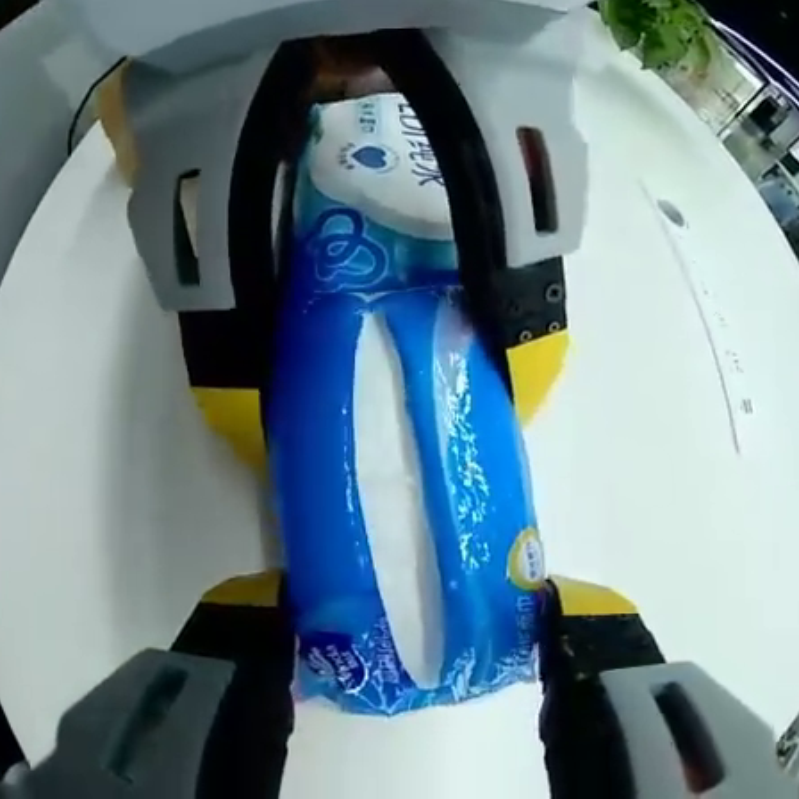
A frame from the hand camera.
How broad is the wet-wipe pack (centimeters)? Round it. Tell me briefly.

A grasp on the wet-wipe pack requires a jaw opening of about 7 centimeters.

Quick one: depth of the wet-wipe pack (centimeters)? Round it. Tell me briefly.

The estimated depth of the wet-wipe pack from the camera is 9 centimeters.

